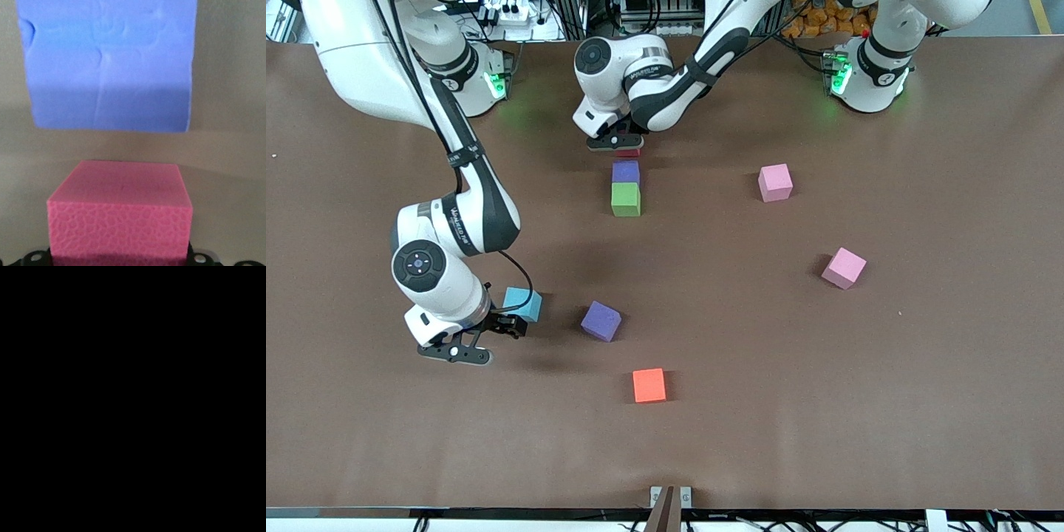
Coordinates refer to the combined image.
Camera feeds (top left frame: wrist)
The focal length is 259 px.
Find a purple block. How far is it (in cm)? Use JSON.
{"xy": [109, 55], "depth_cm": 9.2}
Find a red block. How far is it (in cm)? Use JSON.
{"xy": [119, 209], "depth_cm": 10.1}
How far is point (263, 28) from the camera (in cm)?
13.1
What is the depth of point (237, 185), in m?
0.160
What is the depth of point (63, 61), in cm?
9.4
